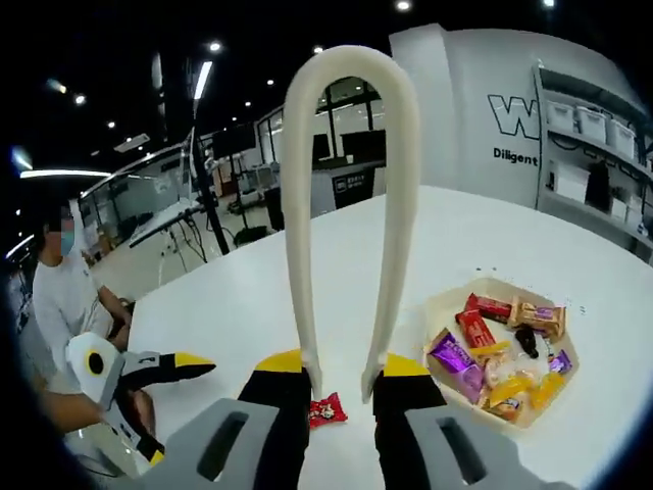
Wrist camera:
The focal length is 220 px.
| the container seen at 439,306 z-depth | 24 cm. |
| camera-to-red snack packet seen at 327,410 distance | 16 cm. |
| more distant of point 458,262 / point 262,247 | Point 262,247. |
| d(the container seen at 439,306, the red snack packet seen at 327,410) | 18 cm. |
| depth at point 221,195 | 470 cm. |
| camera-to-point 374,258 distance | 41 cm. |
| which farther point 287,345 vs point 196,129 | Point 196,129. |
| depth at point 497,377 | 14 cm. |
